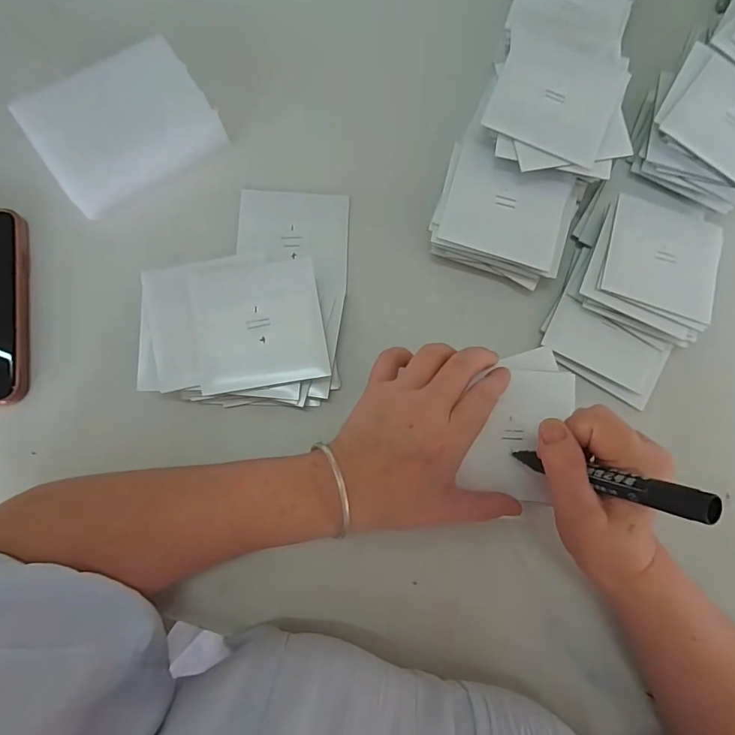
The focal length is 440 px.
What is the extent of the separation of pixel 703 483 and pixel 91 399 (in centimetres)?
48.7

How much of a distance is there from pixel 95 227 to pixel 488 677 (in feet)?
1.497

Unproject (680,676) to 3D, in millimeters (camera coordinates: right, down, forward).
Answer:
(195, 193, 262)

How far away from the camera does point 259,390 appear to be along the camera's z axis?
319mm

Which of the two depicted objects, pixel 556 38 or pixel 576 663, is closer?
pixel 576 663

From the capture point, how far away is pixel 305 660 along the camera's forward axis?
0.794ft

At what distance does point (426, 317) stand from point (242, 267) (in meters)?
0.148

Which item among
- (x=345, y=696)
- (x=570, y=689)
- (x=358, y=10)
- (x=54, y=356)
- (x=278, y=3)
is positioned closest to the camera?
(x=345, y=696)

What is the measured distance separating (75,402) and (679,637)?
1.419 ft

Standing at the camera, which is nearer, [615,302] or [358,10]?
[615,302]

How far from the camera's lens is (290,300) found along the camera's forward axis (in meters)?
0.324

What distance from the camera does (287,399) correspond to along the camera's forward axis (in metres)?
0.324

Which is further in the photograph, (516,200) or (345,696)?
(516,200)

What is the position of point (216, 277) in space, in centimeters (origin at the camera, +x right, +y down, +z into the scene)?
(-10.7, -6.3, 32.1)

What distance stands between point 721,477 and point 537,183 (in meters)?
0.278

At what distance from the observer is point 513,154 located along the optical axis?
1.119 ft

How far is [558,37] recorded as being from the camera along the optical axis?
1.179 feet

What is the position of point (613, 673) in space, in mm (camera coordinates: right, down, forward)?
(178, 221, 305)

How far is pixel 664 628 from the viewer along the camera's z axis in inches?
10.02

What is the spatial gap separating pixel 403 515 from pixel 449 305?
186mm

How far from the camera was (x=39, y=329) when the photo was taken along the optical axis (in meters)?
0.348

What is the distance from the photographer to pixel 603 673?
0.307m

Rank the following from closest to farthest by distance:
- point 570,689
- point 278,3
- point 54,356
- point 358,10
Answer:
point 570,689
point 54,356
point 278,3
point 358,10
